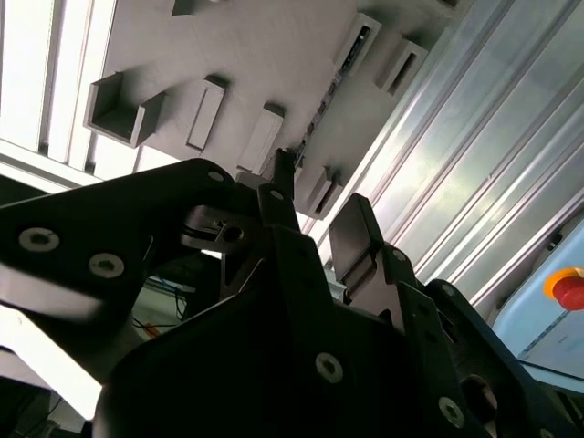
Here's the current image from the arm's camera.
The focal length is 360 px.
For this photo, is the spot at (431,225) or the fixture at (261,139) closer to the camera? The nearer one is the fixture at (261,139).
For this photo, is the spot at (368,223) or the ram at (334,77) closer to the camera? The nearer one is the spot at (368,223).
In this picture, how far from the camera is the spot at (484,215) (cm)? Roughly 33 centimetres from the viewpoint.
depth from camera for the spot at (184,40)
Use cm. About 25 centimetres.
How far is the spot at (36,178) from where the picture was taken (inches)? The spot at (36,178) sits about 13 inches away.
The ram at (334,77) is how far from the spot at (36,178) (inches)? About 11 inches apart.
